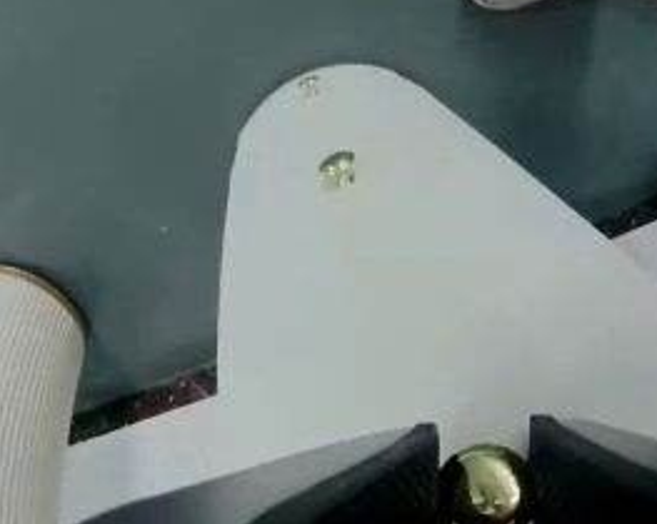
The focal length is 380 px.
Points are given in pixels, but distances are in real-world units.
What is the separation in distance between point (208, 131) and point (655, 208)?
1.070 meters

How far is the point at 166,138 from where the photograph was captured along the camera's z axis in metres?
0.585

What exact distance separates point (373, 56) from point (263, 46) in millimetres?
161

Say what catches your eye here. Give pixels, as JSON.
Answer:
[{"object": "white rounded panel", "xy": [403, 285]}, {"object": "small brass drawer knob", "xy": [480, 500]}]

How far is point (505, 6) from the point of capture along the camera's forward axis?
46.5 centimetres

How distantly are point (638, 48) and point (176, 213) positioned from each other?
939 millimetres

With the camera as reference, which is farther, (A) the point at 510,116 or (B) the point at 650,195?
(B) the point at 650,195

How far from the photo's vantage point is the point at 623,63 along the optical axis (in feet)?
1.780

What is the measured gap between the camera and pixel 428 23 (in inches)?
20.04

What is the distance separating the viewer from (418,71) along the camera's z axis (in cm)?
55.3

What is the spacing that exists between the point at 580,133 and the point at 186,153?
74.2 centimetres

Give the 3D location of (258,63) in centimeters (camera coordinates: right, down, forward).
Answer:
(-11.4, -28.0, 53.4)

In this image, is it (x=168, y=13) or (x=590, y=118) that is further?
(x=590, y=118)

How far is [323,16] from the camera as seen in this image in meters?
0.498

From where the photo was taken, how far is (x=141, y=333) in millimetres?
802

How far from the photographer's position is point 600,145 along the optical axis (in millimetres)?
656

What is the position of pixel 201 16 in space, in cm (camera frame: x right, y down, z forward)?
(-19.5, -32.5, 48.6)

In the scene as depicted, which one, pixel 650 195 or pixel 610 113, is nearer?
pixel 610 113
